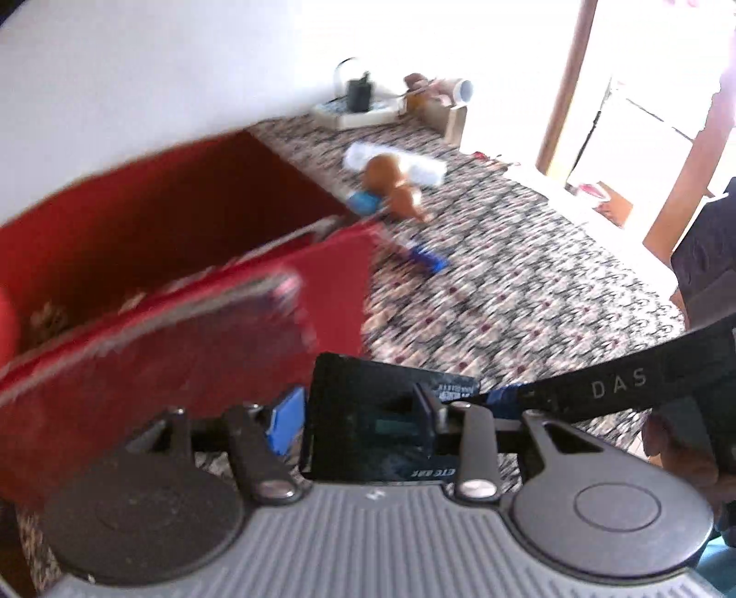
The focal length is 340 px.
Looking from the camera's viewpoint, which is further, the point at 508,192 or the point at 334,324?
the point at 508,192

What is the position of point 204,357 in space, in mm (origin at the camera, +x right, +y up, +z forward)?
(-84, -24, 148)

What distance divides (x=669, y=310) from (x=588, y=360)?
203 millimetres

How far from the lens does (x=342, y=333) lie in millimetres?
216

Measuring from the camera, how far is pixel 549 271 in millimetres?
364

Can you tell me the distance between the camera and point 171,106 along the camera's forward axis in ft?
1.54

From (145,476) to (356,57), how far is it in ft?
2.72

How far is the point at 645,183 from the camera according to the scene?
145.9 centimetres

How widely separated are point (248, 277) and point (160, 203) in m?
0.20

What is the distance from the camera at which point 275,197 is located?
0.27 m

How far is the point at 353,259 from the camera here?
0.581 ft

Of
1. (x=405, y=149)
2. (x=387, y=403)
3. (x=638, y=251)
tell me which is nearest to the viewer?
(x=387, y=403)

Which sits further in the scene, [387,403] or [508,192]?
[508,192]

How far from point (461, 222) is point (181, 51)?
58.0 cm

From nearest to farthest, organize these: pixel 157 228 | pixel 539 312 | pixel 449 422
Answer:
pixel 449 422
pixel 157 228
pixel 539 312

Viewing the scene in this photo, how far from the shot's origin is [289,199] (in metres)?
0.24

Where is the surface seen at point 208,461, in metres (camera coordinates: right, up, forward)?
(-0.113, -0.103, 0.190)

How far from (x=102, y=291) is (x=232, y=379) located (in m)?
0.21

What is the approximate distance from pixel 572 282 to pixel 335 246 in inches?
12.35

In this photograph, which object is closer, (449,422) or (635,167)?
(449,422)

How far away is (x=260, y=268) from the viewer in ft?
0.45

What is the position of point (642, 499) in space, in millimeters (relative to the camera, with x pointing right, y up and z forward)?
(53, -39, 45)

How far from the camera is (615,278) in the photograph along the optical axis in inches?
14.64
